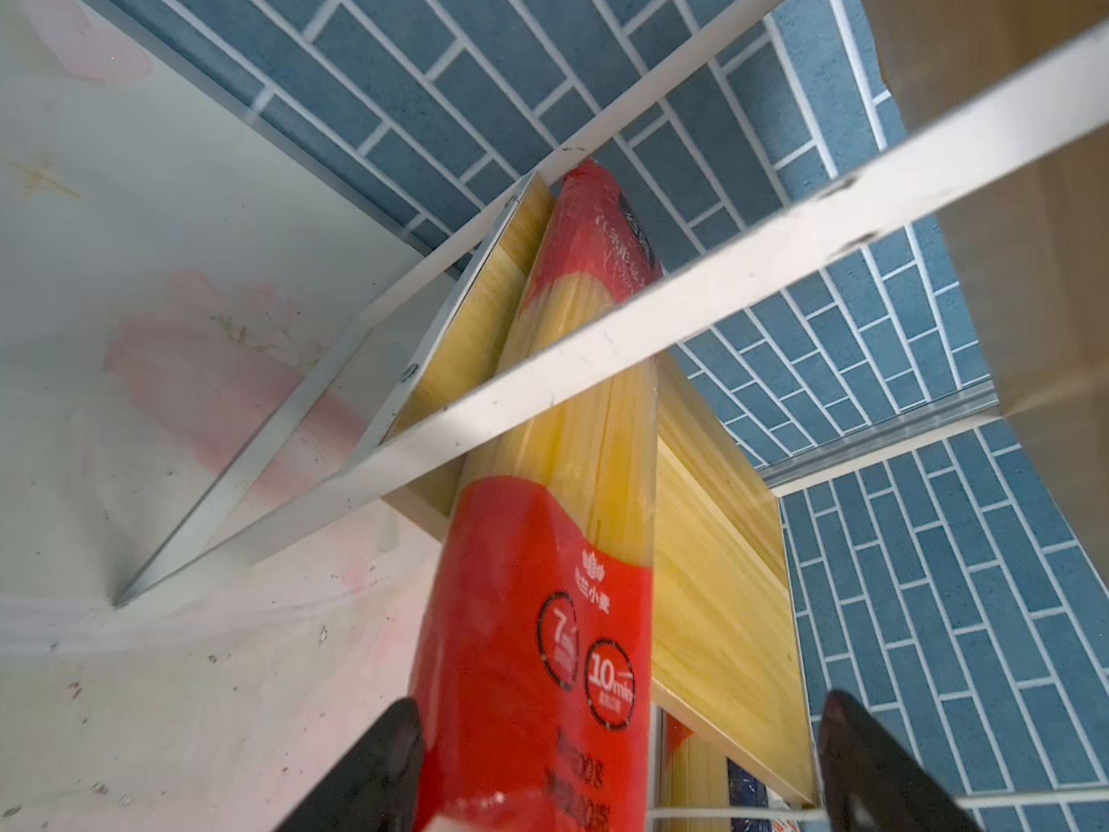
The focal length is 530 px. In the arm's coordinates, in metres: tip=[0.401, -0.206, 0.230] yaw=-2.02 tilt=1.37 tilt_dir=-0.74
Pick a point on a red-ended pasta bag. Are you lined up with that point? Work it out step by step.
Red-ended pasta bag: pixel (535, 629)
Spot straight below the gripper: (495, 728)
Offset right in the picture ≈ 0.006 m
Offset up in the picture ≈ 0.020 m
Picture right, in the arm's axes = (cos(yaw), sin(yaw)) = (cos(-2.02), sin(-2.02)) = (-0.434, -0.901)
Picture up, in the arm's axes = (-sin(yaw), cos(yaw)) = (0.901, -0.434)
Move = offset right * picture right + offset up * picture up = 0.006 * (-0.434, -0.901) + 0.020 * (0.901, -0.434) = (0.015, -0.014) m
Goal = tip + move = (0.401, -0.206) + (0.015, -0.014) = (0.416, -0.220) m
Length of the move = sqrt(0.015^2 + (-0.014)^2) = 0.021 m
Lined up (within 0.02 m)? 0.021 >= 0.02, so no
